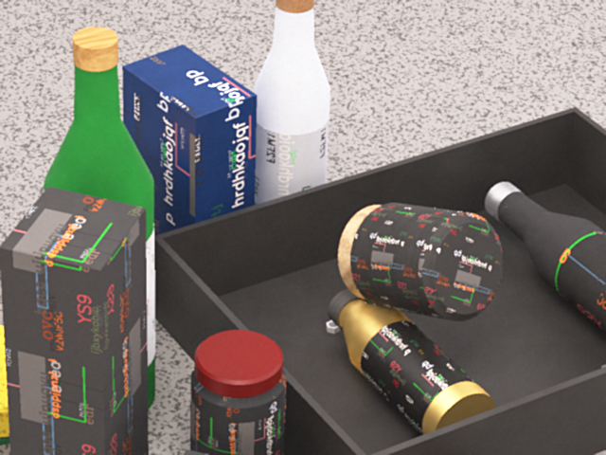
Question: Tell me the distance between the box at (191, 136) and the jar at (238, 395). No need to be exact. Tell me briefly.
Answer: About 0.3 meters, straight-line.

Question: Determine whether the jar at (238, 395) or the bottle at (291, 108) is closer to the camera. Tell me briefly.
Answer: The jar is nearer.

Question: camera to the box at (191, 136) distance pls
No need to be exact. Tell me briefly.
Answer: Estimated at 1.7 meters.

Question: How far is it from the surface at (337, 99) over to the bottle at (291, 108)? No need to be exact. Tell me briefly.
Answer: I'd say 0.3 meters.

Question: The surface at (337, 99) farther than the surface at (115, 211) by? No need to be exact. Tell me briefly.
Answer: 0.5 meters behind.

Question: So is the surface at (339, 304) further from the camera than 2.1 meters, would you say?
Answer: no

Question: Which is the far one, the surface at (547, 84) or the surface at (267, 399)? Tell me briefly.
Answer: The surface at (547, 84) is deeper.

